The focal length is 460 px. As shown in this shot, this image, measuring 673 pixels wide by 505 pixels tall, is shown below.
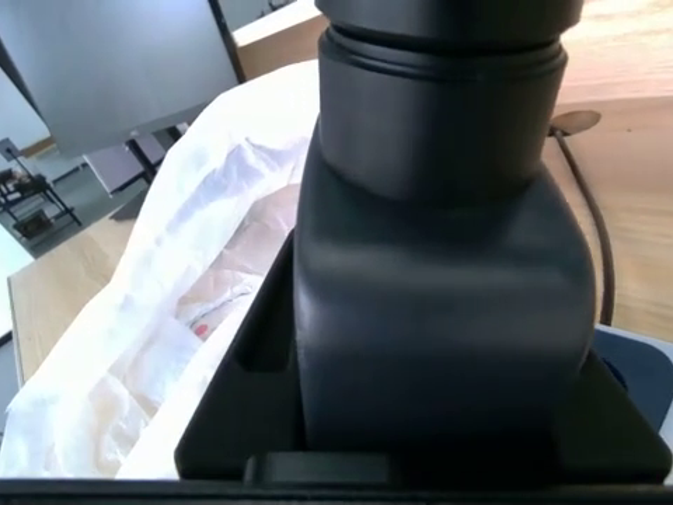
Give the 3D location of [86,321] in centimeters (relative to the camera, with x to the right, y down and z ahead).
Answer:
(-19.9, 5.6, 38.2)

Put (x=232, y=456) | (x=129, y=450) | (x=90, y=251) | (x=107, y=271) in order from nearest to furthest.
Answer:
(x=232, y=456)
(x=129, y=450)
(x=107, y=271)
(x=90, y=251)

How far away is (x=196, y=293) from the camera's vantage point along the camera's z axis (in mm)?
423

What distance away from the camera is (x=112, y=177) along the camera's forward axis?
1.238 metres

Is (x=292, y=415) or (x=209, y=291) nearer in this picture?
(x=292, y=415)

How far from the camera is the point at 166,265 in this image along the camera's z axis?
1.342ft

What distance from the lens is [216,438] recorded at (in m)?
0.071

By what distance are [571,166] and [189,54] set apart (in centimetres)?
51.8

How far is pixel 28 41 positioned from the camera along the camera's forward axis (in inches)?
31.25

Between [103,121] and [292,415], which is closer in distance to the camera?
[292,415]

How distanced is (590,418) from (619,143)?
1.121ft

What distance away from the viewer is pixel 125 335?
36.5 centimetres

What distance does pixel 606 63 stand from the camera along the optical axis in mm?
380

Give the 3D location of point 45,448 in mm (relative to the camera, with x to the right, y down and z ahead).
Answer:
(-187, 127, 310)

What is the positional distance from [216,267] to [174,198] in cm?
7.2

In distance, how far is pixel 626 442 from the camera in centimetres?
6.6

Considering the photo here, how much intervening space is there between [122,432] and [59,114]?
772 millimetres

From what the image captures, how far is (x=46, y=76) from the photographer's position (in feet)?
2.713

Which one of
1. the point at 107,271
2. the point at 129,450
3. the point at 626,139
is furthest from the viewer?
the point at 107,271

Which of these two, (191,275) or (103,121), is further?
(103,121)

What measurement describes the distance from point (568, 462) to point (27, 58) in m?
1.010

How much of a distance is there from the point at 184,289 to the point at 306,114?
18.6 cm

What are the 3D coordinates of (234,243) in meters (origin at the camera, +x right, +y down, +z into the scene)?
(-0.097, -0.009, 0.453)
